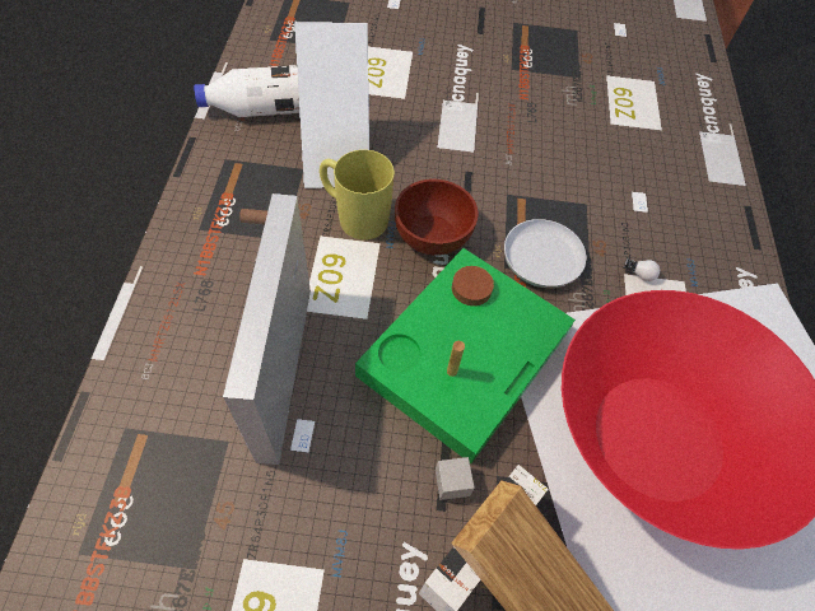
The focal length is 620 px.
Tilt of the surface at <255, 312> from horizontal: 0°
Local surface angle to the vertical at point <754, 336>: 29°
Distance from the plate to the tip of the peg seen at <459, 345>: 5.8 cm
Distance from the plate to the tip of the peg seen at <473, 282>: 1.3 cm
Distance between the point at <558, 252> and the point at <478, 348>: 19.6 cm
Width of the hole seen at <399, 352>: 4.6 cm
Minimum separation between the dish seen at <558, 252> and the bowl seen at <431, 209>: 4.3 cm
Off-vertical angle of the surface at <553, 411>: 90°
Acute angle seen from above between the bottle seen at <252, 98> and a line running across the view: 10°
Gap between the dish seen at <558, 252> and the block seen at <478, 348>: 2.1 cm
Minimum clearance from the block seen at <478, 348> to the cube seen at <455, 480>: 0.6 cm
